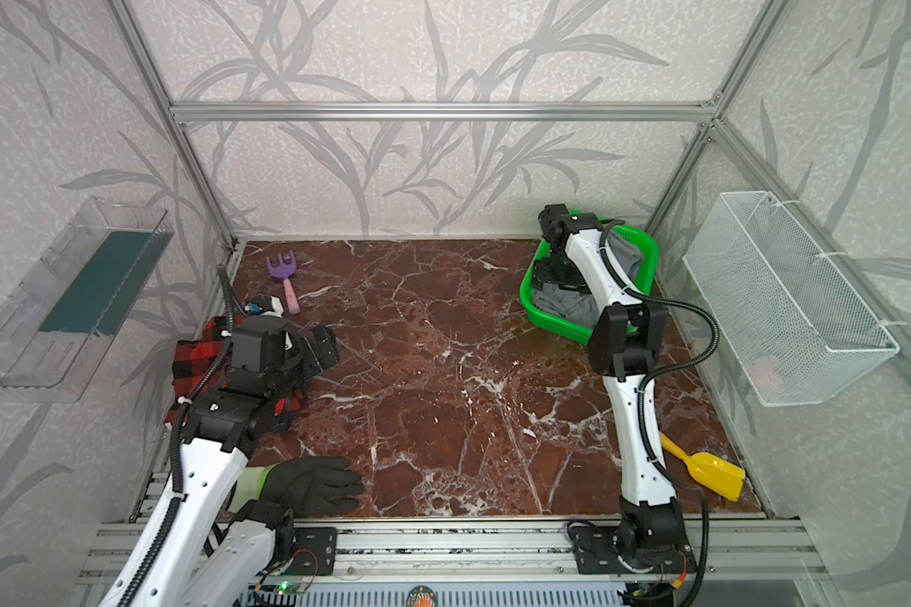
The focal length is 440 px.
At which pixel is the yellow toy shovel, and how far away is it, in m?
(715, 474), 0.835 m
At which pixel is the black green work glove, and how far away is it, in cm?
(267, 493), 81.6 cm
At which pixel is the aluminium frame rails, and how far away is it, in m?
(402, 551), 0.767 m
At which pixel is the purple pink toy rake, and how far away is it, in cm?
(284, 269), 117.0 cm
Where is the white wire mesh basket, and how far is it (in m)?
(791, 338), 0.788 m
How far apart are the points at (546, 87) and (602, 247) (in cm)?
41.0
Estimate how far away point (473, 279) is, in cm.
115.7
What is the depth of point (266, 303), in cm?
67.7
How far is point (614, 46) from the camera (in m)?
0.889
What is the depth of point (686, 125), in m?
1.019
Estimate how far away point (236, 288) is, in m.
1.146
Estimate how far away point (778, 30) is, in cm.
82.5
